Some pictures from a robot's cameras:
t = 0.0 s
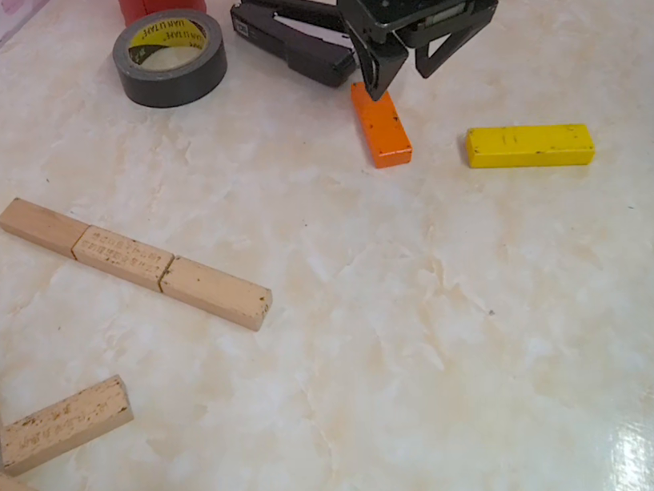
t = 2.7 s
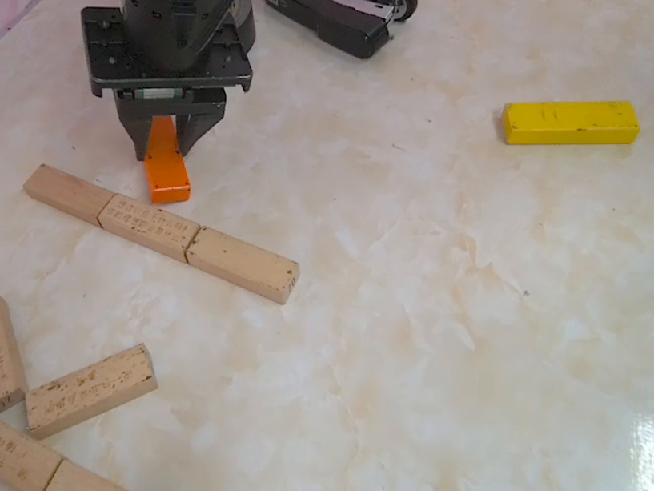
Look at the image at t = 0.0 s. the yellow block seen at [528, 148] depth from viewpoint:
42.6 cm
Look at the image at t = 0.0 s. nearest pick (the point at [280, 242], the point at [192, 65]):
the point at [280, 242]
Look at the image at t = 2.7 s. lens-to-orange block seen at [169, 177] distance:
38.9 cm
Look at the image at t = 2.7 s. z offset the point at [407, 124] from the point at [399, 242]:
5.9 cm
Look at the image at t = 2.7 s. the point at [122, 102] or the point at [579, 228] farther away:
the point at [579, 228]
